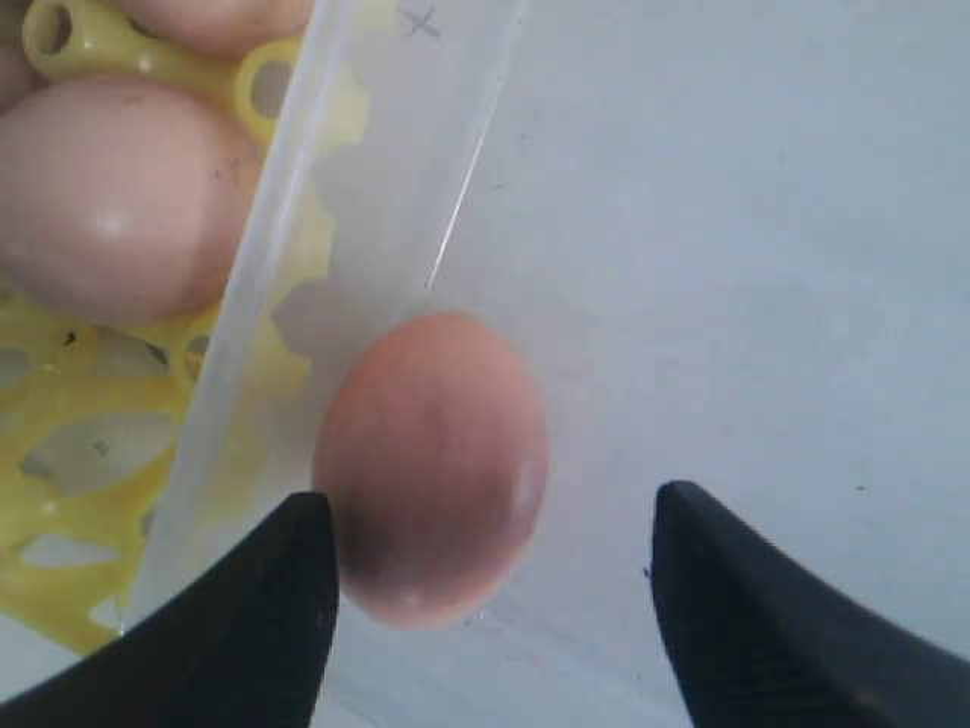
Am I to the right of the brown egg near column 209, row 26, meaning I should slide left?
Yes.

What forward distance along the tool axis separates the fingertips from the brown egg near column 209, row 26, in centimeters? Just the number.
4

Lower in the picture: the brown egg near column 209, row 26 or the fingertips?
The fingertips.

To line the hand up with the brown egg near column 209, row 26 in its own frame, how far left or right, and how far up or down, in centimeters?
5 left, then 8 up

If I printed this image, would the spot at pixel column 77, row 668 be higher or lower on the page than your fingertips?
Lower.

